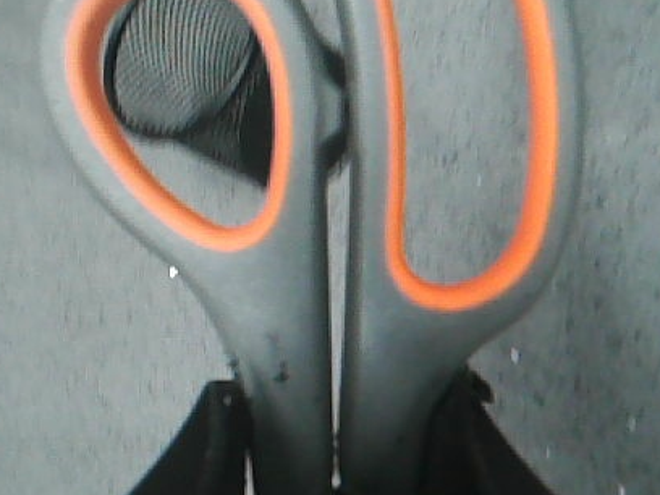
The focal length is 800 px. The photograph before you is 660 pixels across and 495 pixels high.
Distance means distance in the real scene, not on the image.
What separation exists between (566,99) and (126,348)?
0.379m

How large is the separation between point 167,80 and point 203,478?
297 mm

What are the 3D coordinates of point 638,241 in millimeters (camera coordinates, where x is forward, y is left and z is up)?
(314, -122, 2)

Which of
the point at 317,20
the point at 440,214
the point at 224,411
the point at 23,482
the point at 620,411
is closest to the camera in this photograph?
the point at 224,411

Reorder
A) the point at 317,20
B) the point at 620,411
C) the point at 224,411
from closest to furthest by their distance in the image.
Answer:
the point at 224,411
the point at 620,411
the point at 317,20

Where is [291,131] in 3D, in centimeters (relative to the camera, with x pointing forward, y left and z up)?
(10.8, 0.5, 1.6)

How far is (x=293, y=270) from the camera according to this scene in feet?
0.351

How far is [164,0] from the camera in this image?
1.183 ft

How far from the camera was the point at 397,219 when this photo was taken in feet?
0.360

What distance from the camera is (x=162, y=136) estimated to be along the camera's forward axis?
34.5cm

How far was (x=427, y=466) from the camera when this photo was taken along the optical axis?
107 mm

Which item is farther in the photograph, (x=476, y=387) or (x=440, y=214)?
(x=440, y=214)

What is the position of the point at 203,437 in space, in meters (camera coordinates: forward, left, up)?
(0.095, 0.015, -0.022)

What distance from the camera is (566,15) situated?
0.108 m

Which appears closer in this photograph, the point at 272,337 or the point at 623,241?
the point at 272,337

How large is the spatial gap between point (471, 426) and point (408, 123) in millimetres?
300

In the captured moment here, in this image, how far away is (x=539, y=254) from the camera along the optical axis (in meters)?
0.108

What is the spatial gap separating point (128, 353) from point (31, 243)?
12.2 cm

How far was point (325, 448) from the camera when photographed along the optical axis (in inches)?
4.36

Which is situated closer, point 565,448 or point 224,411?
point 224,411

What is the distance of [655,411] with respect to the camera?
0.296 meters

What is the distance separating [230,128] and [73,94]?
23.4cm

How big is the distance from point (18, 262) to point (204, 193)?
6.06 inches
